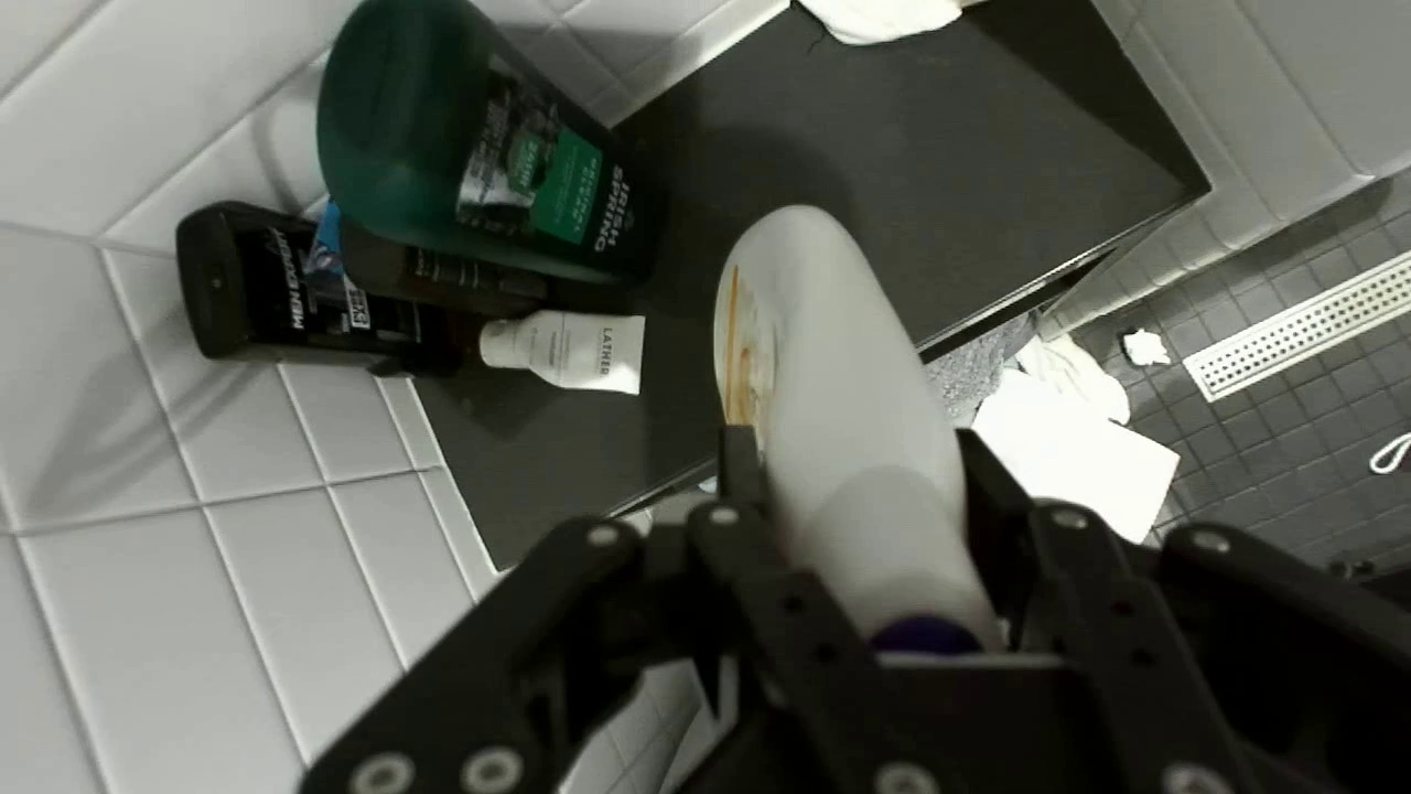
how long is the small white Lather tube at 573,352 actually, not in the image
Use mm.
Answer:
101 mm
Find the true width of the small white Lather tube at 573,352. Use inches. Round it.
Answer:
2 in
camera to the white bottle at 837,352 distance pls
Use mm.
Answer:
161 mm
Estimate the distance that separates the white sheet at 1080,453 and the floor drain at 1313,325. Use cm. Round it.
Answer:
37 cm
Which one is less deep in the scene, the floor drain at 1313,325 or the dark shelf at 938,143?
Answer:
the dark shelf
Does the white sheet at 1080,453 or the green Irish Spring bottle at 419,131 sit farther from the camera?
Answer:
the white sheet
